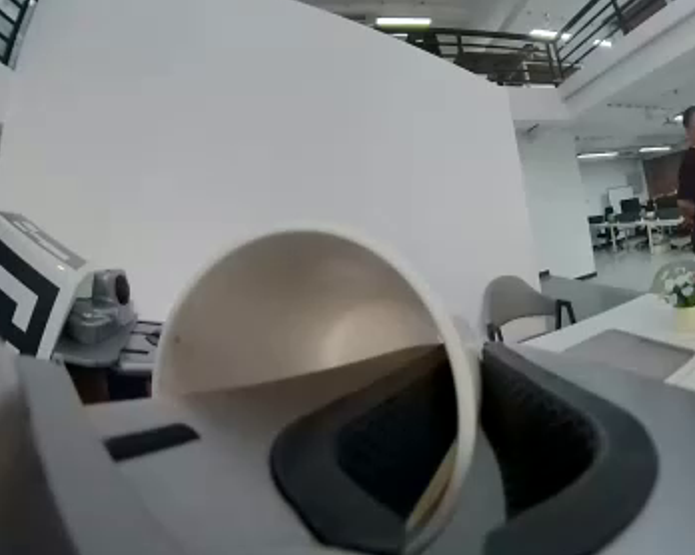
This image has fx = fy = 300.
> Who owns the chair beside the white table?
The photo does not show who owns it.
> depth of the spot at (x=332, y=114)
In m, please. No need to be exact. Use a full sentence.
The camera depth at the spot at (x=332, y=114) is 1.6 m.
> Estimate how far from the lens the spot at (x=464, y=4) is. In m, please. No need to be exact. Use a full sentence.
Measured from the camera, the spot at (x=464, y=4) is 4.4 m away.
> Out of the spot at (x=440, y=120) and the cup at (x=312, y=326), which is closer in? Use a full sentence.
Of the spot at (x=440, y=120) and the cup at (x=312, y=326), the one in front from the camera's view is the cup at (x=312, y=326).
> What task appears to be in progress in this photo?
Gripping a cup-like container.
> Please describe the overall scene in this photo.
A pale, round, open container is held at the dark jaws of a gripper in the foreground. Behind it are a large white wall, a chair and a white table with a potted plant of white flowers. An open office area with desks and a partly visible person can be seen on the right, and a railed upper level is above.
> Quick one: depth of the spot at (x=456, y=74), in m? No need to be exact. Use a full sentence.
The camera sees the spot at (x=456, y=74) at a depth of 1.5 m.
